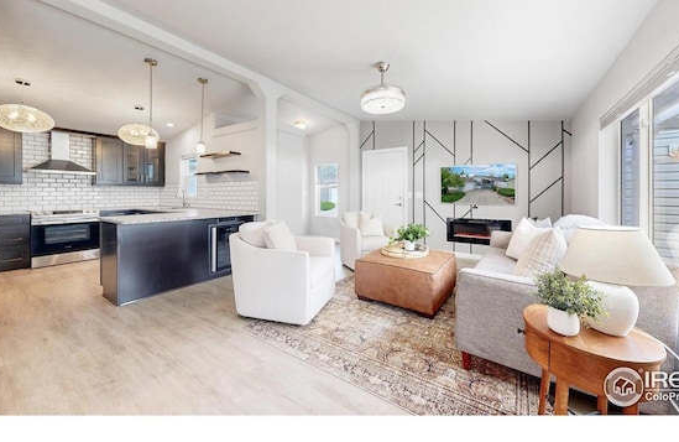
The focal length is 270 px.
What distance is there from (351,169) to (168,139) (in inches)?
156

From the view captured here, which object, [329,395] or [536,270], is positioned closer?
[329,395]

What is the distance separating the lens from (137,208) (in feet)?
18.6

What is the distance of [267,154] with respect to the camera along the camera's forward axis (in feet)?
11.8

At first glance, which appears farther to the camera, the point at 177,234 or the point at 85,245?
the point at 85,245

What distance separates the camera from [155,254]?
3.07 m

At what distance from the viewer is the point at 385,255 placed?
2.85 m

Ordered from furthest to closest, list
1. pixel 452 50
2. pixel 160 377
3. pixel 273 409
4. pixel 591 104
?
pixel 591 104 → pixel 452 50 → pixel 160 377 → pixel 273 409

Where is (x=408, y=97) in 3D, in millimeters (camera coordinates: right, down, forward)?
(994, -1717, 3760)

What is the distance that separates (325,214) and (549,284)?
5.48m

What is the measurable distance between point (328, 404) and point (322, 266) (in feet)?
4.17

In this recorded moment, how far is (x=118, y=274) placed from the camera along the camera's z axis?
2815 millimetres

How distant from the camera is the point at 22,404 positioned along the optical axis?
4.93 feet

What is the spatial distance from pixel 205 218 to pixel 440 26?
3.15 metres

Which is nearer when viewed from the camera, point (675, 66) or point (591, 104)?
point (675, 66)

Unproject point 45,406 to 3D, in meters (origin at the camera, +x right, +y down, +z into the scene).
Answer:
(-1.48, 0.95, 1.48)

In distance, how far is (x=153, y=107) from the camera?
4.64m

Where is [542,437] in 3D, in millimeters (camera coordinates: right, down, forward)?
(585, 621, 715)

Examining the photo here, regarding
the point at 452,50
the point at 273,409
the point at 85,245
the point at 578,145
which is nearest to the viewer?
the point at 273,409

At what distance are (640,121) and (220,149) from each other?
17.4ft

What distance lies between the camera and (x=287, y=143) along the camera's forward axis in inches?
231

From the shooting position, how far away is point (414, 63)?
282cm

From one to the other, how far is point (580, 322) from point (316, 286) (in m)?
1.78
